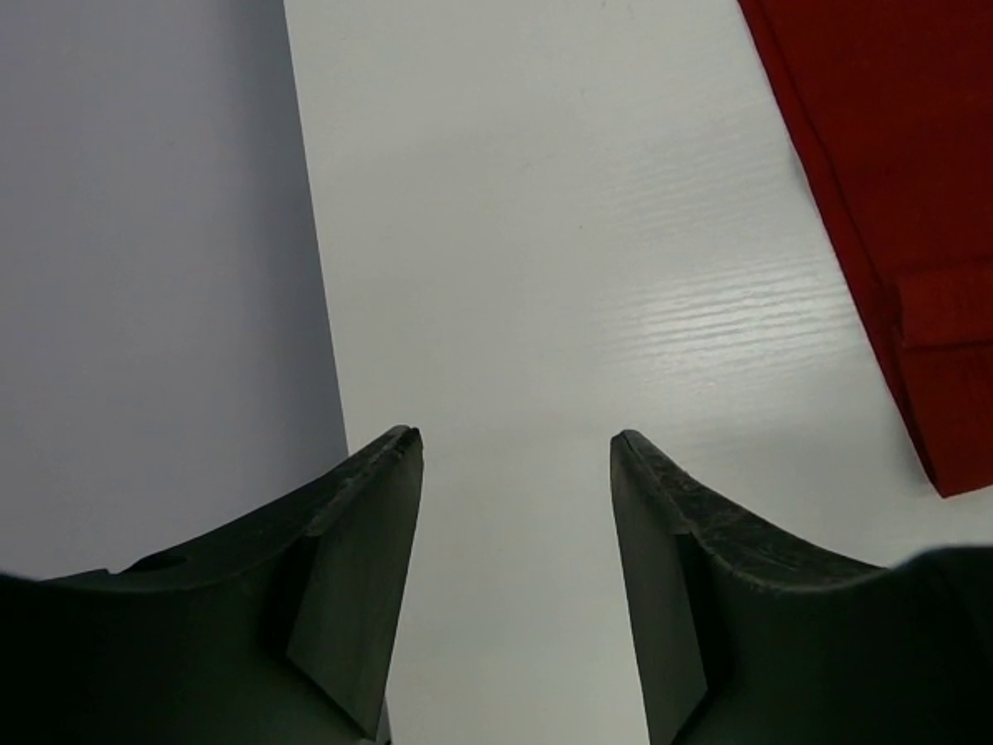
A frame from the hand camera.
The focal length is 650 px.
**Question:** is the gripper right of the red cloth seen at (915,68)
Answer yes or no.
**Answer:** no

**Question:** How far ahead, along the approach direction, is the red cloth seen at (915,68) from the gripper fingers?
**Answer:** approximately 15.9 centimeters

